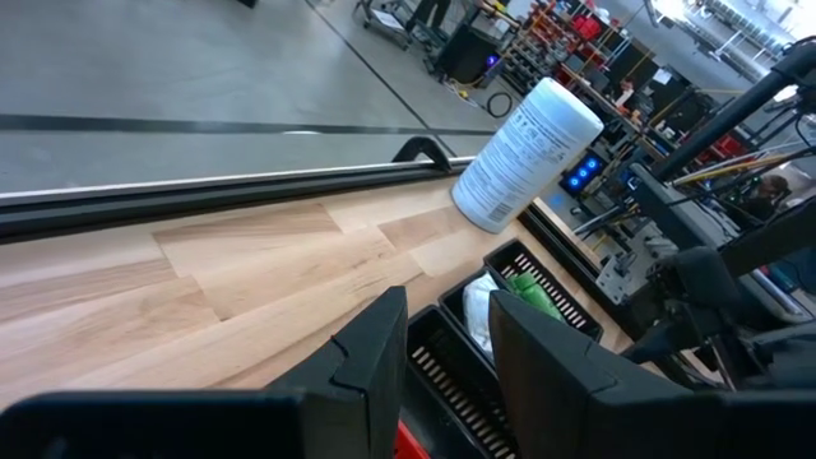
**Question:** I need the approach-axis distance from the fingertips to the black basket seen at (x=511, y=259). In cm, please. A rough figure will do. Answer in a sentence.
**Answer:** The black basket seen at (x=511, y=259) lies ahead of the gripper tips, along the gripper axis, by 39 centimeters.

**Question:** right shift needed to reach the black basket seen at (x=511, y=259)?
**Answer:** yes

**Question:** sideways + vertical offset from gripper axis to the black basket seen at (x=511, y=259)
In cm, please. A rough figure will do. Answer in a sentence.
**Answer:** The alignment correction needed for the black basket seen at (x=511, y=259) in the end effector's frame is 12 centimeters right and 16 centimeters down.

